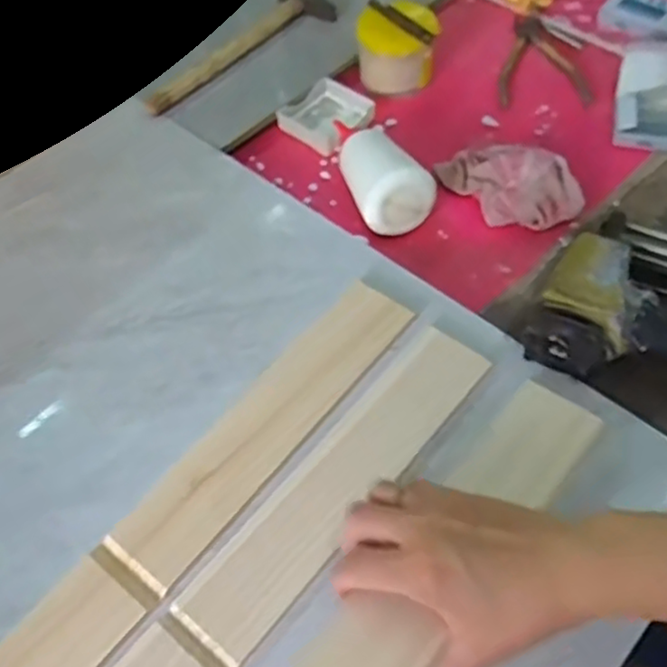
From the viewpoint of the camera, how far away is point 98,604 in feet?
1.366

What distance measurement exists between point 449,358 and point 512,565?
0.633ft

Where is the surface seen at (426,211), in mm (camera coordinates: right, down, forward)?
(81, -106, 604)

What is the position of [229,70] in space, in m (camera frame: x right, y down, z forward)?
(-0.111, -0.279, 0.738)

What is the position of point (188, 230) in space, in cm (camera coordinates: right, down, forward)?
(-12.7, -9.0, 60.3)

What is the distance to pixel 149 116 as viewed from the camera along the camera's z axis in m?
0.687

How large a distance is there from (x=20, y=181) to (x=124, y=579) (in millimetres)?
399

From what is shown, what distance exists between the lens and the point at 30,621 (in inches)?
16.30

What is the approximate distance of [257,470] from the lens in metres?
0.468

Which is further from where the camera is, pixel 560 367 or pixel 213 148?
pixel 213 148

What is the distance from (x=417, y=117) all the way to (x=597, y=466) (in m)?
0.424

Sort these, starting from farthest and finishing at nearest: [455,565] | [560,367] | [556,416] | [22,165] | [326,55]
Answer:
[326,55] → [22,165] → [560,367] → [556,416] → [455,565]

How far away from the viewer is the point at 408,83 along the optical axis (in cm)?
72.3

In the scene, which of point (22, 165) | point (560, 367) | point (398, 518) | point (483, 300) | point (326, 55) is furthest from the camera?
point (326, 55)

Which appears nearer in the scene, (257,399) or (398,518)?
(398,518)

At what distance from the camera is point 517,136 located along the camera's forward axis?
69.3 centimetres

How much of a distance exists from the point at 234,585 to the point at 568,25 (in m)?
0.687

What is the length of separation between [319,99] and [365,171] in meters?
0.172

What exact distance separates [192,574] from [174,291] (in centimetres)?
23.7

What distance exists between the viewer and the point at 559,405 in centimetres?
45.3

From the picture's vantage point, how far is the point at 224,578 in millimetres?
424

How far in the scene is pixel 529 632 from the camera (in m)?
0.343

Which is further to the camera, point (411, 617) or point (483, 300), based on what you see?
point (483, 300)
